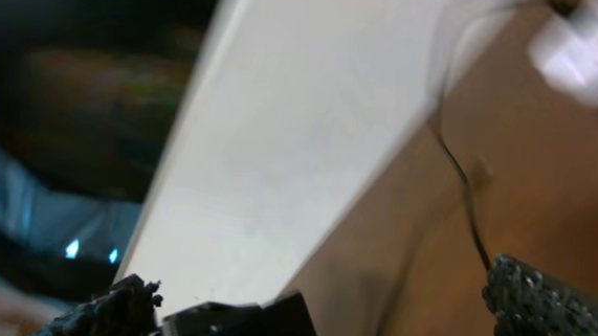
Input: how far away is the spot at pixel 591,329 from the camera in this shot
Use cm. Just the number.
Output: 5.9
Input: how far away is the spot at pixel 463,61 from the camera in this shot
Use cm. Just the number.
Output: 53.8
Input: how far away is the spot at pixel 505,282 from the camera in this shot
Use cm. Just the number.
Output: 8.2
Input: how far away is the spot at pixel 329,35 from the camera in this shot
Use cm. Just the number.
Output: 54.1
